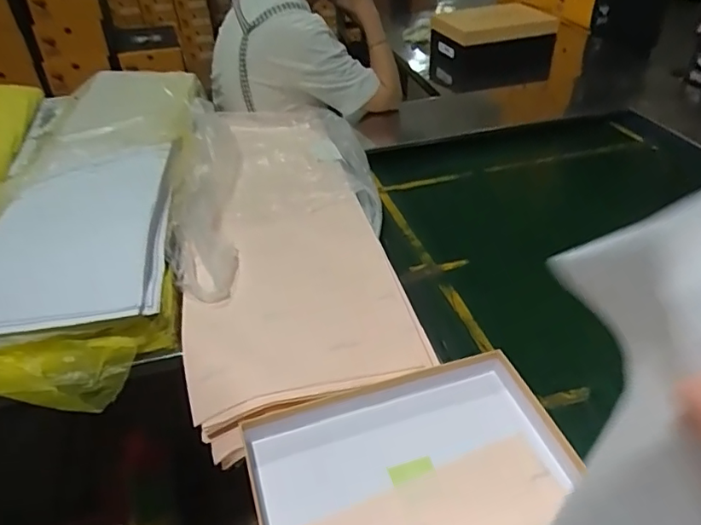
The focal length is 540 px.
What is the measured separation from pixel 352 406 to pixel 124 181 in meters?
0.58

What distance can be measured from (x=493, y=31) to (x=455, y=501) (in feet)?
5.29

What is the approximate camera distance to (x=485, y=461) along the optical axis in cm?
58.4

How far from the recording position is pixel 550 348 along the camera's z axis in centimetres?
90.8

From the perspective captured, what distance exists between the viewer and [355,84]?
1.37 meters

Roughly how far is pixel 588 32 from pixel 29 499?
7.802ft

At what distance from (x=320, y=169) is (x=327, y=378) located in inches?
21.87

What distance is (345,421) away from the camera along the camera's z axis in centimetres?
65.3

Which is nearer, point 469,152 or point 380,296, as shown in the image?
point 380,296

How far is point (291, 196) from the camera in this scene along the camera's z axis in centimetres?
102.5

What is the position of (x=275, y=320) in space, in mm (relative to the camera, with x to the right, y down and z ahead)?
(-105, 82, 768)

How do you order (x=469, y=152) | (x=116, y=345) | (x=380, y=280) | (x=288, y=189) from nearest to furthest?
(x=116, y=345), (x=380, y=280), (x=288, y=189), (x=469, y=152)

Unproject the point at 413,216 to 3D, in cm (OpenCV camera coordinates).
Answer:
(14.5, -10.7, 125.5)

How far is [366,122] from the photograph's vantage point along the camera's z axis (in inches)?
55.95

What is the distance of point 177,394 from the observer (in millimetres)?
1487

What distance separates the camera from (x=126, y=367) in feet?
2.42

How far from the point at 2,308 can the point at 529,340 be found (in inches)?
39.87

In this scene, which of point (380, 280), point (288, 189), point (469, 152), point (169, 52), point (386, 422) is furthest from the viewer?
point (169, 52)

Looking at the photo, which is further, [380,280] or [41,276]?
[41,276]

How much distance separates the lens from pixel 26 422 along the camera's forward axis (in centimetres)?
144.5

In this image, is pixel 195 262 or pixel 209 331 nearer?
pixel 209 331

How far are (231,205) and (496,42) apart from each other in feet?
3.93

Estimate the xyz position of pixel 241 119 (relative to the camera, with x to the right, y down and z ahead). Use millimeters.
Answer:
(-265, -348, 1326)
